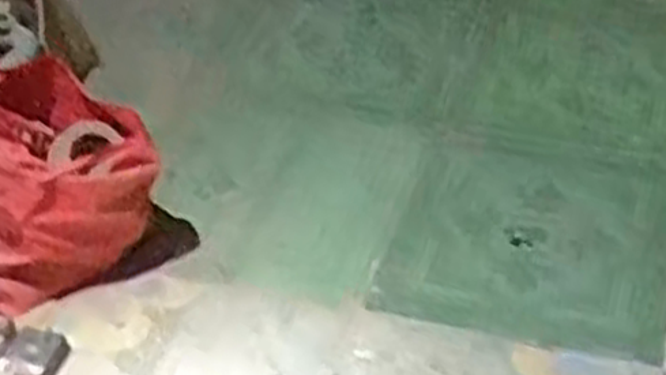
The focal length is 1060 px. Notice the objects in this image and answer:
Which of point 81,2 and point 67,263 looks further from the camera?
point 81,2

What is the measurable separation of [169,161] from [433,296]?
439 millimetres

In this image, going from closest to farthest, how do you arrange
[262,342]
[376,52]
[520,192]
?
1. [262,342]
2. [520,192]
3. [376,52]

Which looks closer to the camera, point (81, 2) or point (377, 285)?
point (377, 285)

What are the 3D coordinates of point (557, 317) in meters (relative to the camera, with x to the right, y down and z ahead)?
(0.287, 0.165, 1.341)

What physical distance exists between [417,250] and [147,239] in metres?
0.37

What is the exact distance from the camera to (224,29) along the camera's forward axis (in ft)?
6.22

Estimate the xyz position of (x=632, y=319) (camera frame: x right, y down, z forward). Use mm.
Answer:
(378, 167, 1325)

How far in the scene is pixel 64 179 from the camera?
1306 millimetres

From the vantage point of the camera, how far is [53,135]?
4.462 ft

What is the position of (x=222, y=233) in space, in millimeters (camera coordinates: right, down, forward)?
(-153, 64, 1477)

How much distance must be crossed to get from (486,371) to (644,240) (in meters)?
0.30

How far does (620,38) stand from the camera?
1681mm

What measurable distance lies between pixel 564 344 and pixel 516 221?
18.9 centimetres

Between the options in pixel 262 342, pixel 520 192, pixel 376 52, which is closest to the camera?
pixel 262 342

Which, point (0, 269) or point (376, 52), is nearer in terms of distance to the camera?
point (0, 269)

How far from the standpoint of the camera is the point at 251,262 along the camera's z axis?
4.786 feet

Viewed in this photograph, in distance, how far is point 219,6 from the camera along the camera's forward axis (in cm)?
191.6

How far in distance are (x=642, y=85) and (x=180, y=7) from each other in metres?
0.82

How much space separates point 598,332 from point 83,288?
2.210 ft

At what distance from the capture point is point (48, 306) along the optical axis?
4.514 feet

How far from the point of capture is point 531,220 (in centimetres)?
144.7

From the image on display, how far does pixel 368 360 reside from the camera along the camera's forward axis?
1300mm
